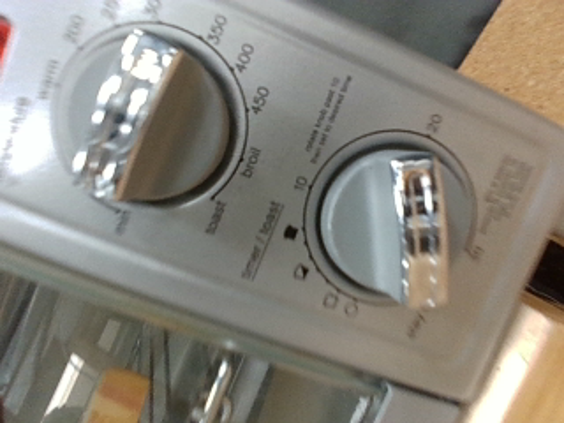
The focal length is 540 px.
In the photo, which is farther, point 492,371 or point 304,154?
point 492,371

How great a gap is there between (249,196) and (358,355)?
0.050 meters

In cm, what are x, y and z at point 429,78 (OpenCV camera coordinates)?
(3.2, -3.1, 12.7)

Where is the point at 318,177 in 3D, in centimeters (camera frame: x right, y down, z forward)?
(0.6, -0.8, 12.8)

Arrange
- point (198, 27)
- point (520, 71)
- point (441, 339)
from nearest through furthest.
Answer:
1. point (198, 27)
2. point (441, 339)
3. point (520, 71)

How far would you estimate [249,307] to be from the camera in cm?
13.3

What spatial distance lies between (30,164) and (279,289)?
64 millimetres

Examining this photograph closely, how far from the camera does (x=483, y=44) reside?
0.352 metres

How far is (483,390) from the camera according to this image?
0.149 metres

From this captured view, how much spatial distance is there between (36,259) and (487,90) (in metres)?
0.115

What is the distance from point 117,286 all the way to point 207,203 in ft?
0.098

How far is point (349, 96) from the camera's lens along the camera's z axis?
125 millimetres

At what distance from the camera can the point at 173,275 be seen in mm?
129

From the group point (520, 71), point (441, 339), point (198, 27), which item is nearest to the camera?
point (198, 27)

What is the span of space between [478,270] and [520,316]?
0.066 ft

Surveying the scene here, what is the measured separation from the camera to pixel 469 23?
378mm

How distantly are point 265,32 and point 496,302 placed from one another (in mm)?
90

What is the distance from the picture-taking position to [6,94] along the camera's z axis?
12.1 cm

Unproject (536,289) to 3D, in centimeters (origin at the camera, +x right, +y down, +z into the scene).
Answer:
(9.8, 3.2, 21.7)

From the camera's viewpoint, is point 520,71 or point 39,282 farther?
point 520,71

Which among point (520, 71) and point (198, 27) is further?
point (520, 71)

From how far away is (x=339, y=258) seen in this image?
0.128 m

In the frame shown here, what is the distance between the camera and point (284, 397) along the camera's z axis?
147 millimetres
